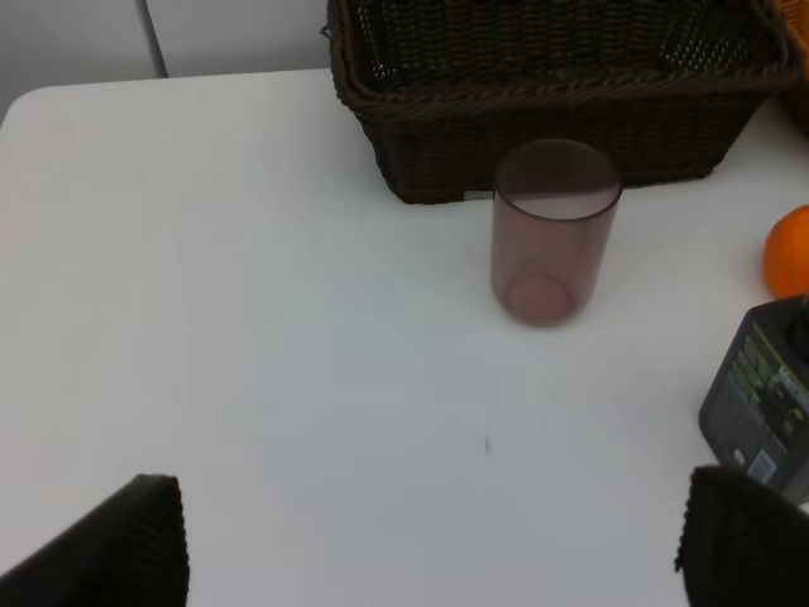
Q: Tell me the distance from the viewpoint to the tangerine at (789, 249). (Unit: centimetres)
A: 47.2 centimetres from the camera.
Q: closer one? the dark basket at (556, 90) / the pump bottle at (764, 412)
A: Looks like the pump bottle.
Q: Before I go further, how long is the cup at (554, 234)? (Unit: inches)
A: That's around 4.4 inches.
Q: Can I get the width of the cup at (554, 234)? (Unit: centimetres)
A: My estimate is 6.4 centimetres.
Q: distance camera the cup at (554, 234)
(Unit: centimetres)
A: 40.8 centimetres, roughly.
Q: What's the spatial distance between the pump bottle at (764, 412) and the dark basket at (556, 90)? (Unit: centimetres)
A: Around 22.3 centimetres.
